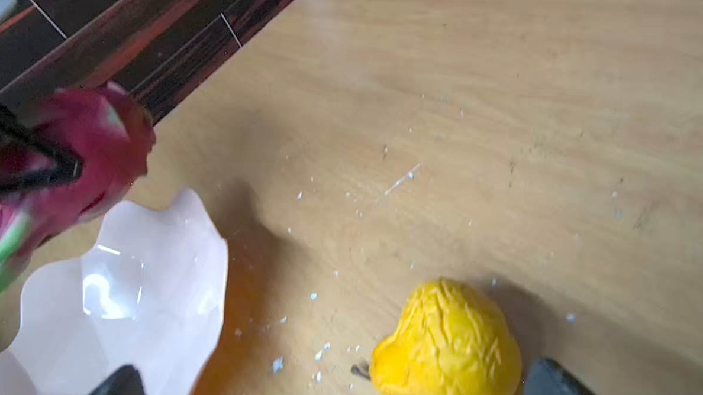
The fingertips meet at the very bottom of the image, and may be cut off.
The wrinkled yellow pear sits 4.8 inches from the gripper's fingertips.
